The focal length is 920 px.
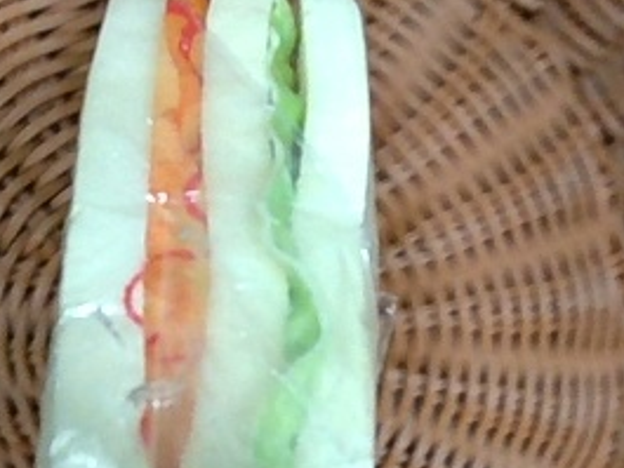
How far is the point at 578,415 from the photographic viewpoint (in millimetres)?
220

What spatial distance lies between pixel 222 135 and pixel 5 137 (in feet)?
0.288

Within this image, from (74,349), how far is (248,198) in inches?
1.30

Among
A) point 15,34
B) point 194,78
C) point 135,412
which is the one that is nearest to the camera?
point 135,412

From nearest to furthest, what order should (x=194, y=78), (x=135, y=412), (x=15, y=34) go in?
(x=135, y=412) → (x=194, y=78) → (x=15, y=34)

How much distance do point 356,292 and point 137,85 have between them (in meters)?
0.046

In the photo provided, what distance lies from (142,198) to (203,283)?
1.5 centimetres

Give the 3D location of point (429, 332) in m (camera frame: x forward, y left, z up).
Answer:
(0.219, -0.028, -0.024)

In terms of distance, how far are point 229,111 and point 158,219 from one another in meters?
0.022

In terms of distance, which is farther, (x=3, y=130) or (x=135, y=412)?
(x=3, y=130)

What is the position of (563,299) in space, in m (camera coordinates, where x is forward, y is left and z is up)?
(0.219, -0.060, -0.016)

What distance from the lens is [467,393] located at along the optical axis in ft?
0.719

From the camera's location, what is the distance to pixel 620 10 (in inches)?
7.74

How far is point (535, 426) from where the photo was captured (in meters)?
0.220

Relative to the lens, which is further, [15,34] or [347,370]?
[15,34]

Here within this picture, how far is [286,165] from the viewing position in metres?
0.139

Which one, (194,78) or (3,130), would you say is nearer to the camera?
(194,78)

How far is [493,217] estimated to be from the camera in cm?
21.6

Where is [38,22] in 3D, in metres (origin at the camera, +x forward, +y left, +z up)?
(0.203, 0.061, 0.047)

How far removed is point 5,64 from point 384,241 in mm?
95

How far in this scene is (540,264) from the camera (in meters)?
0.219

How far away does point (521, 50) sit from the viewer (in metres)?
0.212

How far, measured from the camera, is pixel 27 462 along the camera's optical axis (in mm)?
212
